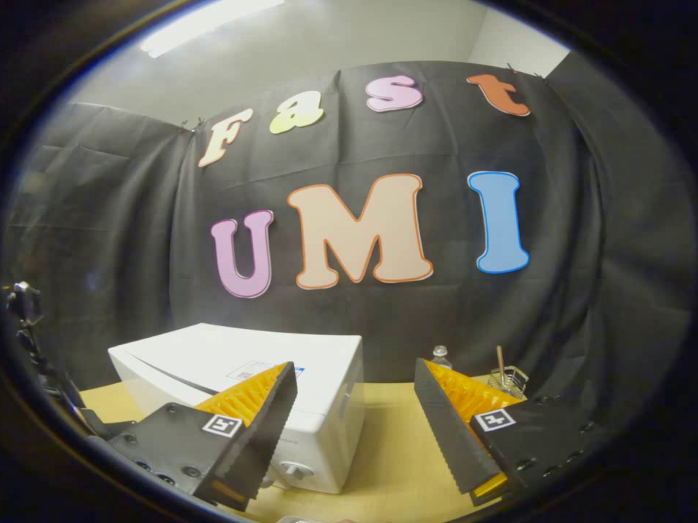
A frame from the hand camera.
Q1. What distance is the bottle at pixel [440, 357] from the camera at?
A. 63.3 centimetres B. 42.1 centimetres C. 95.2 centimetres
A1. B

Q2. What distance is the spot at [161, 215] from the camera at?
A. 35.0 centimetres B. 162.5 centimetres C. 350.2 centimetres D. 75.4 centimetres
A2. D

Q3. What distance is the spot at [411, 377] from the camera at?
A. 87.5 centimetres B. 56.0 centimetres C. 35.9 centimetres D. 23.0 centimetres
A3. B

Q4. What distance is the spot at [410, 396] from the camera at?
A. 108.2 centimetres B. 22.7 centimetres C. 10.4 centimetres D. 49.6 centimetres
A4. D

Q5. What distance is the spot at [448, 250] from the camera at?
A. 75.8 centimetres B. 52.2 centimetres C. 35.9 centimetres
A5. B

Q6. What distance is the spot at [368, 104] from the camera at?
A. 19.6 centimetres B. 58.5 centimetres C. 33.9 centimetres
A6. B

